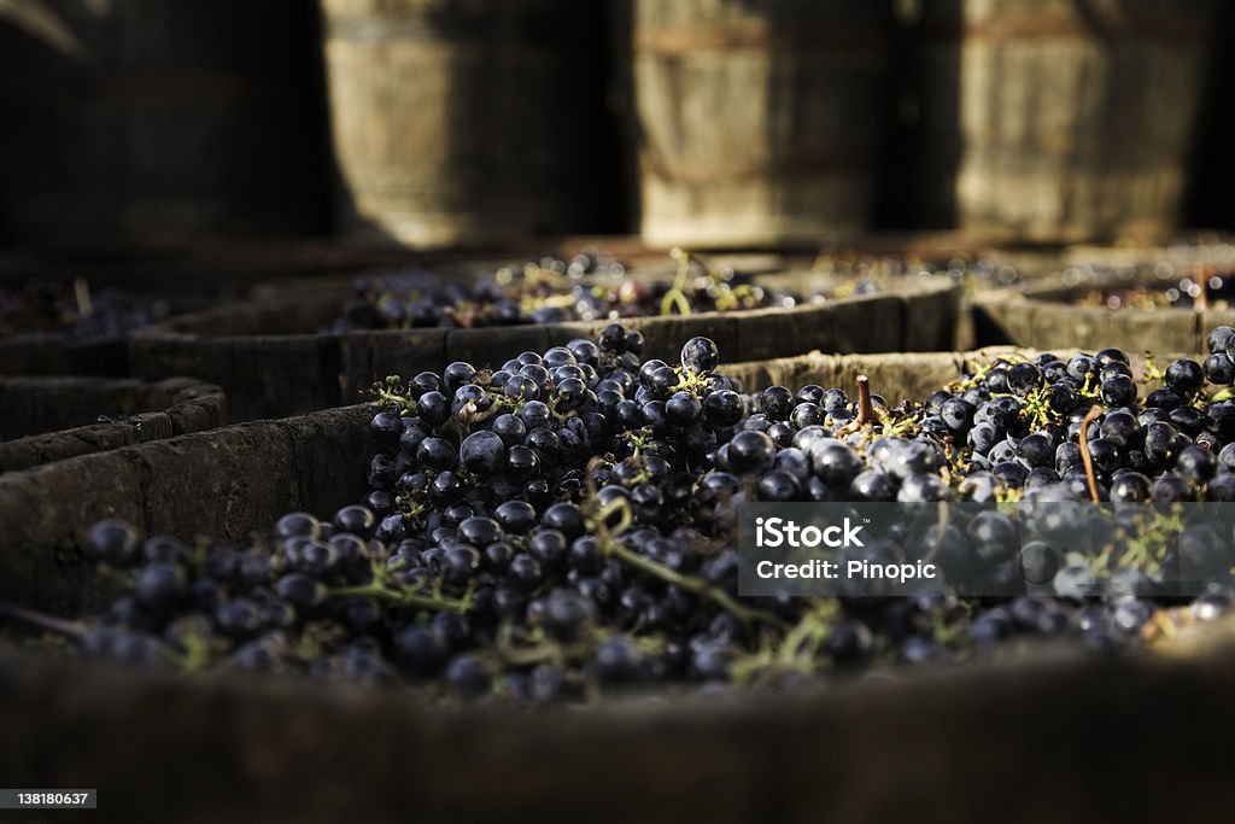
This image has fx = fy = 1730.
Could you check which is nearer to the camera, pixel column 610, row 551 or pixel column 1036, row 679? pixel column 1036, row 679
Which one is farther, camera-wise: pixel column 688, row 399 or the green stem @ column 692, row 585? pixel column 688, row 399
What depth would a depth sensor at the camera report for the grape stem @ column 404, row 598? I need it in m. 0.689
